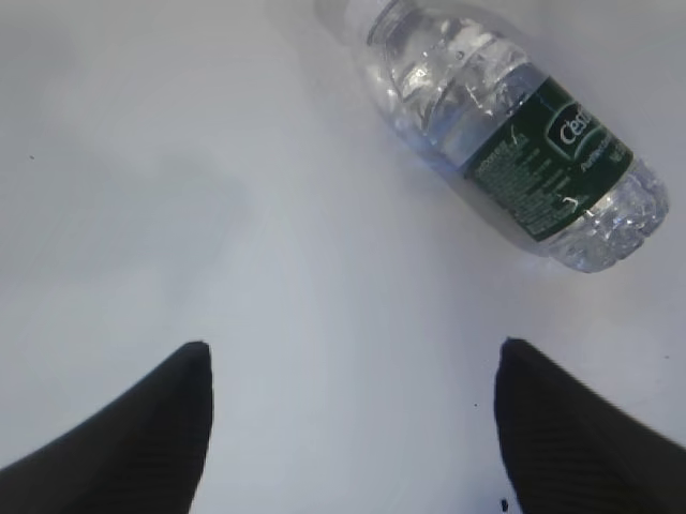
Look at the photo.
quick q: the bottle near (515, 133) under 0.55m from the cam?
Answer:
Yes.
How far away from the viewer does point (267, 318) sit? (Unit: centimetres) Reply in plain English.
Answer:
The z-distance from the camera to point (267, 318) is 29.0cm.
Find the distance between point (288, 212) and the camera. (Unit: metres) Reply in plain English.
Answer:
Point (288, 212) sits 0.290m from the camera.
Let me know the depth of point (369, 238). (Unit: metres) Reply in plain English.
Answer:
The distance from the camera to point (369, 238) is 0.289m.
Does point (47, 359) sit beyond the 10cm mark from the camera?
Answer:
Yes.
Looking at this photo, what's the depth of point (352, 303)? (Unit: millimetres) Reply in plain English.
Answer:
The distance between the lens and point (352, 303) is 289mm.
